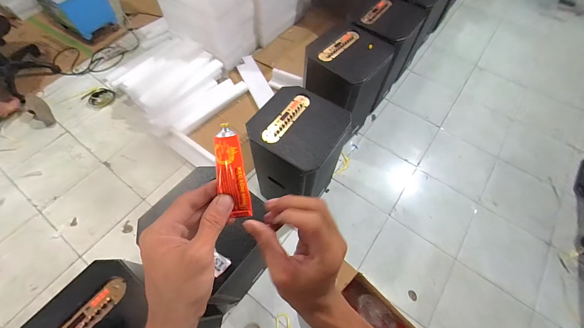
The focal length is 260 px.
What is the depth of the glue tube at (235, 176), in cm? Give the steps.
Endpoints: (222, 123), (240, 217)
Actual size ≈ 9.3 cm
Size in pixels = √((240 - 222)² + (217 - 123)²) = 96 px
Depth = focal length × actual size / size in pixels = 260 × 9.3 / 96 = 25.2 cm
